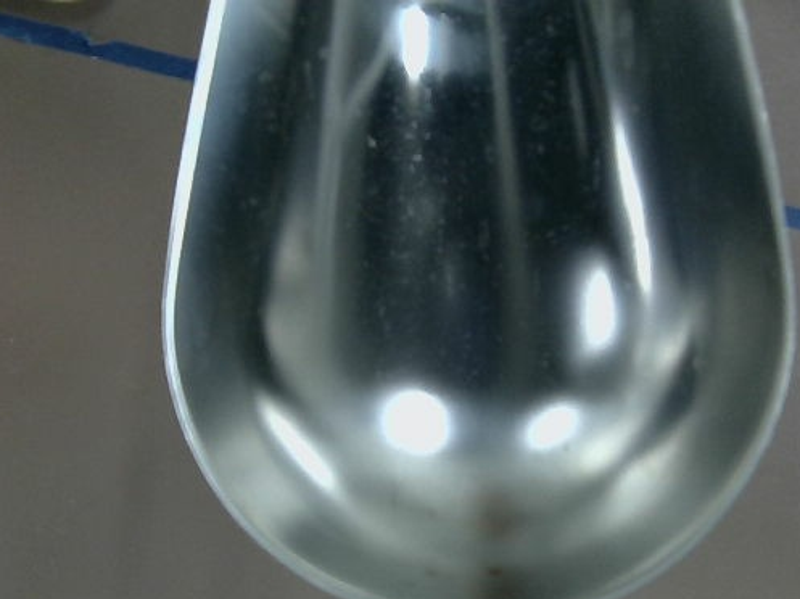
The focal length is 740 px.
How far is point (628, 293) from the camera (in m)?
0.129
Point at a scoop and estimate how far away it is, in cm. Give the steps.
Location: (480, 297)
Edge pixels: (171, 386), (784, 386)
Apparent size = 784 - 171 = 613 px
Actual size ~ 10.5 cm
Depth = focal length * actual size / apparent size = 740 * 10.5 / 613 = 12.7 cm
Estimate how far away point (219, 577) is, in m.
0.430
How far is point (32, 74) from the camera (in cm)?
34.8
